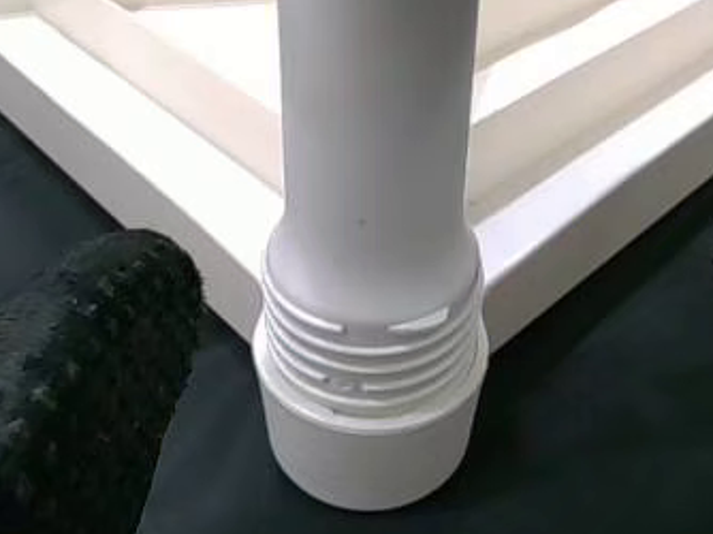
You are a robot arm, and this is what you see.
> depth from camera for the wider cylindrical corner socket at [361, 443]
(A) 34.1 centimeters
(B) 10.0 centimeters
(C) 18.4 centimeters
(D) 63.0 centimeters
C
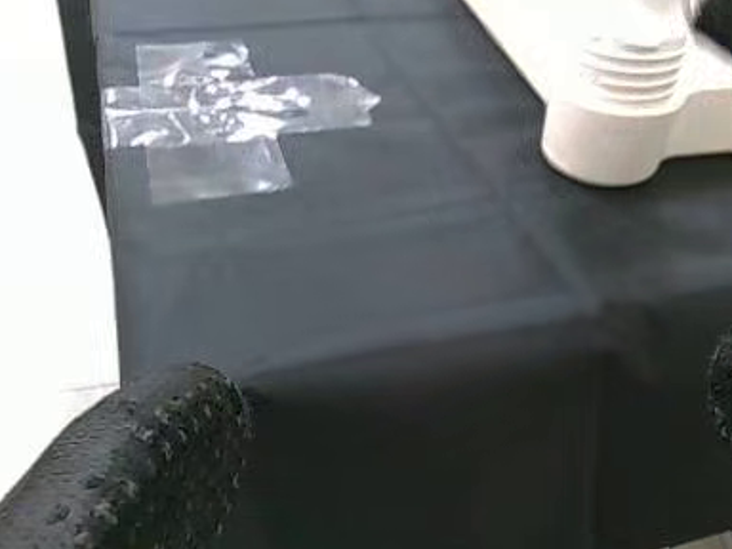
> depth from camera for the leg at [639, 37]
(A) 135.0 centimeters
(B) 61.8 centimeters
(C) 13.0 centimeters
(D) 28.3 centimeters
D
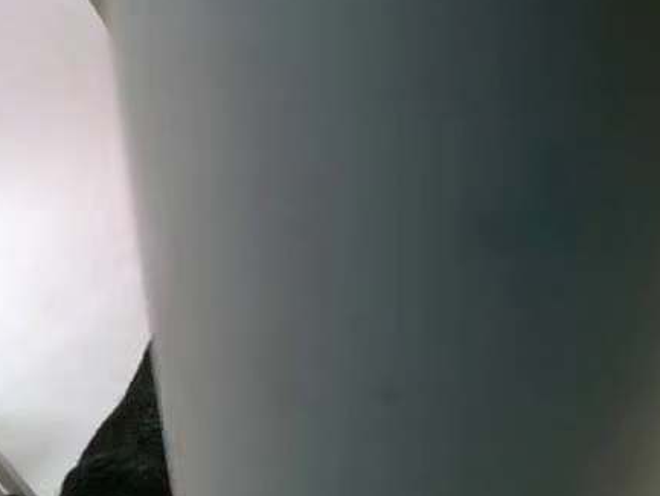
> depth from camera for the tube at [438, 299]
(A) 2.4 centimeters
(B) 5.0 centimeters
B
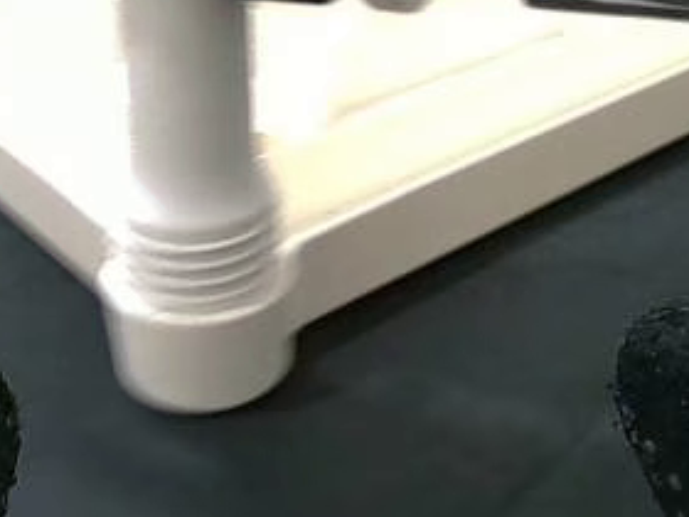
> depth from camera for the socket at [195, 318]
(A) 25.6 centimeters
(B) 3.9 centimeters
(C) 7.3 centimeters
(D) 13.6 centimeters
A
